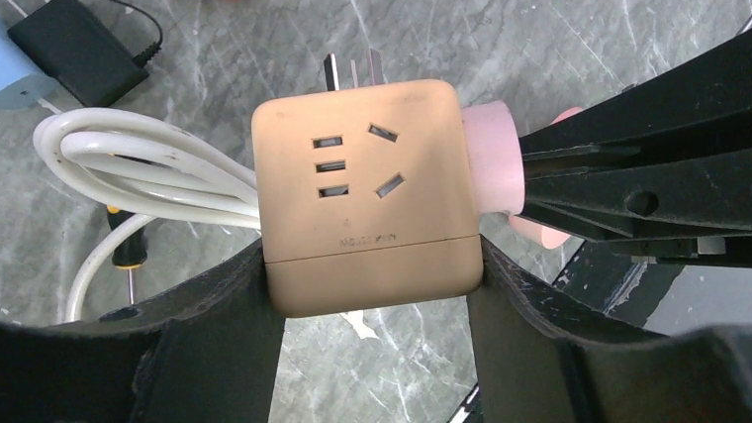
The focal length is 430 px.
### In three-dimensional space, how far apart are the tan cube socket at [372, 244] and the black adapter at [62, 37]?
About 21.4 cm

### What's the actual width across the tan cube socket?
About 5.3 cm

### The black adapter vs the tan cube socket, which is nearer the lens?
The tan cube socket

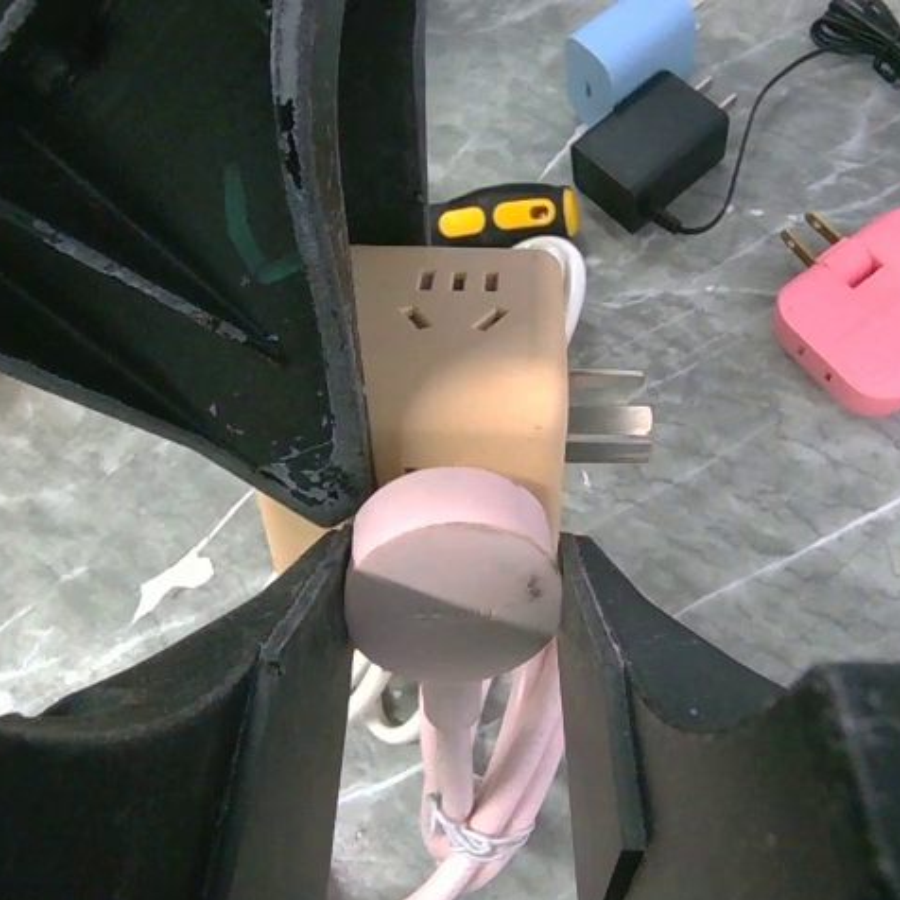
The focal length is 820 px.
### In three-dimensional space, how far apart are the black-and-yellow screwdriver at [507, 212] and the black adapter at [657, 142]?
About 6.0 cm

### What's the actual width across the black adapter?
About 5.4 cm

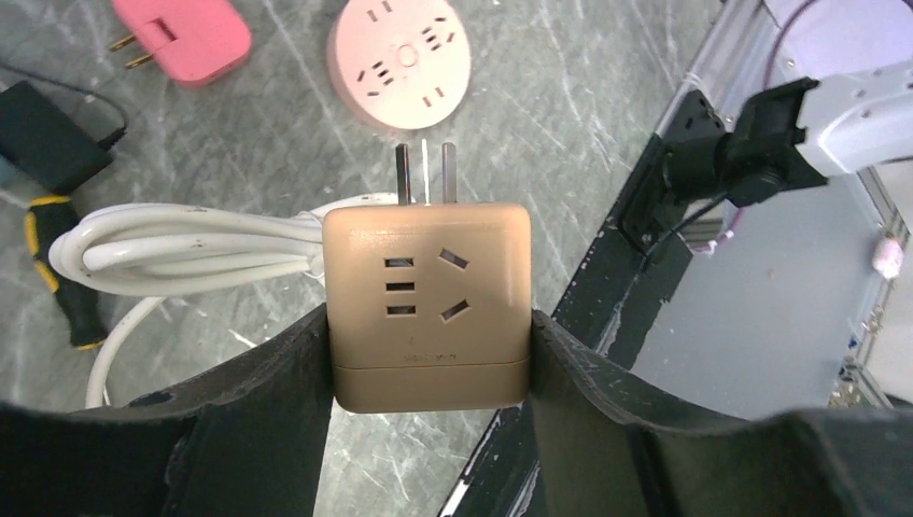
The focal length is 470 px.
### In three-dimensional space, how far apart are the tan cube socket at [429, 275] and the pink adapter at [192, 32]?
About 26.2 cm

